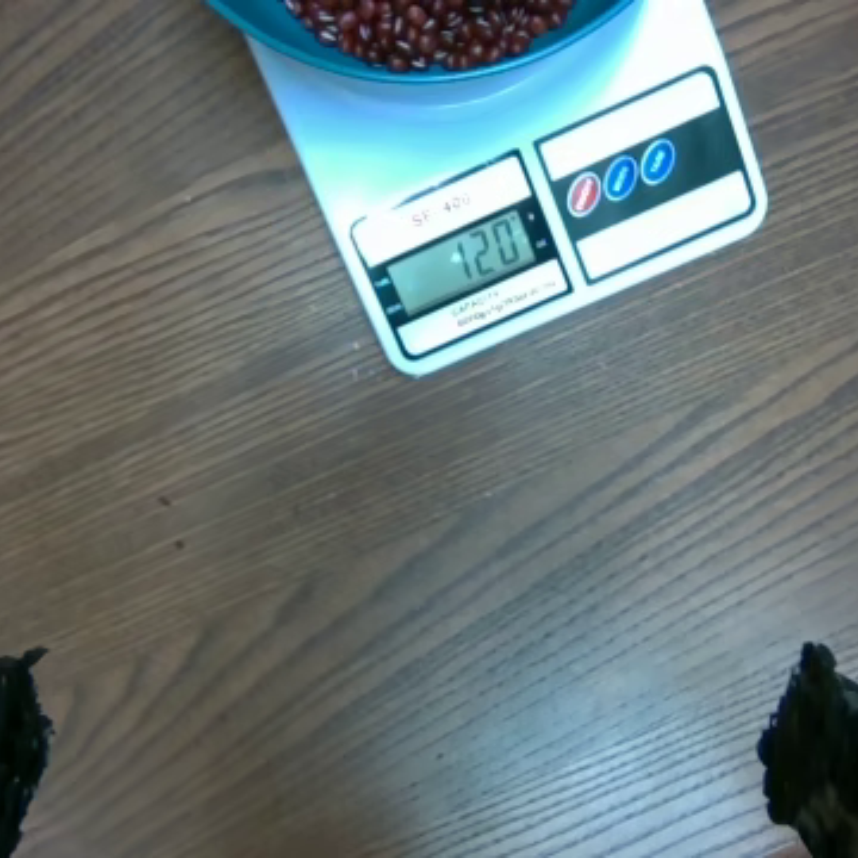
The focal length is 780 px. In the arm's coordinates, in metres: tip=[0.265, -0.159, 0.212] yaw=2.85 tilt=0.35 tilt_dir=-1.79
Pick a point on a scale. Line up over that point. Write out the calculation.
Scale: at (523, 187)
Going straight down, the gripper lands at: (433, 458)
Offset right in the picture ~ 0.032 m
Offset up in the picture ~ 0.102 m
Picture right, in the arm's axes = (cos(yaw), sin(yaw)) = (cos(2.85), sin(2.85)) = (-0.958, 0.287)
Picture up, in the arm's axes = (-sin(yaw), cos(yaw)) = (-0.287, -0.958)
Move = offset right * picture right + offset up * picture up = 0.032 * (-0.958, 0.287) + 0.102 * (-0.287, -0.958) = (-0.060, -0.089) m
New position = tip + move = (0.265, -0.159) + (-0.060, -0.089) = (0.205, -0.248) m
Length of the move = sqrt((-0.060)**2 + (-0.089)**2) = 0.107 m
Lined up to begin with (within 0.02 m)? 0.107 >= 0.02, so no
